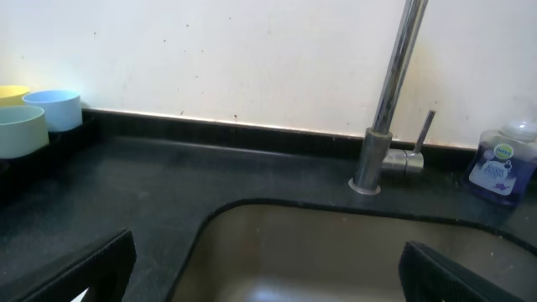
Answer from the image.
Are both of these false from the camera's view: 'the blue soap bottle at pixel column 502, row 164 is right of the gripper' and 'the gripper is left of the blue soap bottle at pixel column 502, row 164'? No
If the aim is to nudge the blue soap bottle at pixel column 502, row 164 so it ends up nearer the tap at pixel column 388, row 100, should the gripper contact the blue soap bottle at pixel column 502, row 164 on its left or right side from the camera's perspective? Right
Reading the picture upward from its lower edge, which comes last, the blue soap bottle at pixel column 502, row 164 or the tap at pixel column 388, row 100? The tap
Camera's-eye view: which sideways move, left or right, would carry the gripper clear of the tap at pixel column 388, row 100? Left
